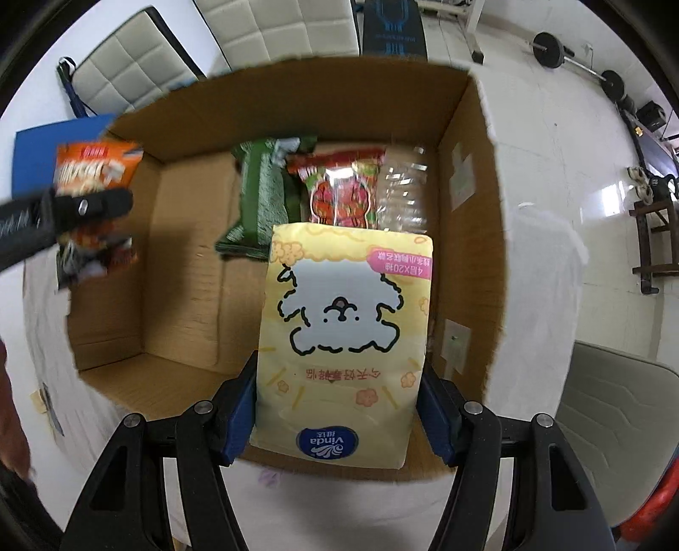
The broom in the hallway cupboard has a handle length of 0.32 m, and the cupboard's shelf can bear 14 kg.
[request] Give me the range from the camera to the spot at (325, 502). Reply in plain English.
[reply] The spot at (325, 502) lies at roughly 241 millimeters from the camera.
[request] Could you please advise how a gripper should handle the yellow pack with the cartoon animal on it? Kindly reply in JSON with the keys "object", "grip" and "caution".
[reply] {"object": "yellow pack", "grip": "hold it by its two opposite sides with gentle, even pressure", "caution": "avoid squeezing hard, as the soft wrapper could crumple or tear"}
[request] the depth at the green packet at (262, 195)? Reply in plain English.
[reply] The estimated depth of the green packet at (262, 195) from the camera is 194 millimeters.
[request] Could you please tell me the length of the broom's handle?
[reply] The broom's handle is 0.32 m long.
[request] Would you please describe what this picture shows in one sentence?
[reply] A gripper holds a yellow pack over an open cardboard box containing several packaged items, while another gripper at the left holds an orange packet.
[request] Depth estimate for the yellow Vinda tissue pack at (346, 331), please. Reply in plain English.
[reply] In this image, the depth of the yellow Vinda tissue pack at (346, 331) is roughly 93 millimeters.
[request] Depth reading at the red snack packet at (340, 191)? Reply in plain English.
[reply] As far as I can tell, the red snack packet at (340, 191) is 193 millimeters from the camera.
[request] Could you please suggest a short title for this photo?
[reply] Grippers over a cardboard box
